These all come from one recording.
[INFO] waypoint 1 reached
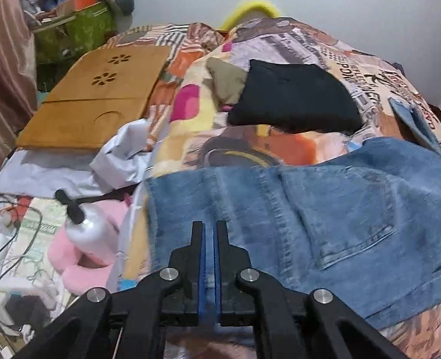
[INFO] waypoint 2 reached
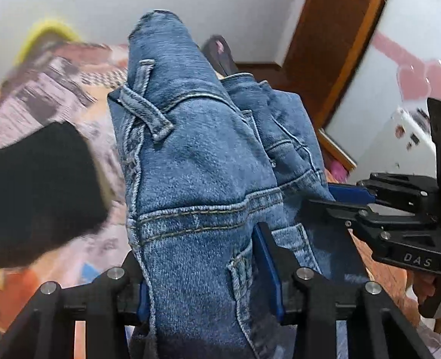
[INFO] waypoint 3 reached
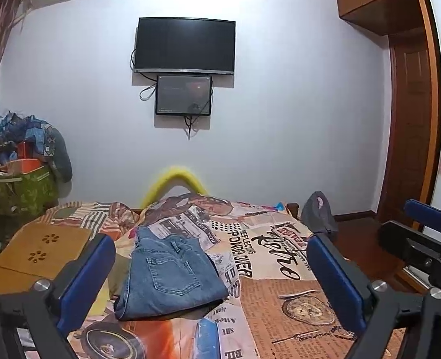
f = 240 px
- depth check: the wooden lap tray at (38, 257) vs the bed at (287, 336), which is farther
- That would be the wooden lap tray.
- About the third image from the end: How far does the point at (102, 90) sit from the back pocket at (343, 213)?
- That's roughly 594 mm.
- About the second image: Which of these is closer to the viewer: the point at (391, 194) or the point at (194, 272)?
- Closer: the point at (194, 272)
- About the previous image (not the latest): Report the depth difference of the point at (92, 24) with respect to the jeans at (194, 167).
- That's about 918 mm.
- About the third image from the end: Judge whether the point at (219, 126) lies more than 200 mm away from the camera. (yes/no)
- Yes.
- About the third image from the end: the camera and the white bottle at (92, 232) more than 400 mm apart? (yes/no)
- No.
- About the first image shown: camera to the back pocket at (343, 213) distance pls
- 218 mm.
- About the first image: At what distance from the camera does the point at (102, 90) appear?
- The point at (102, 90) sits about 524 mm away.
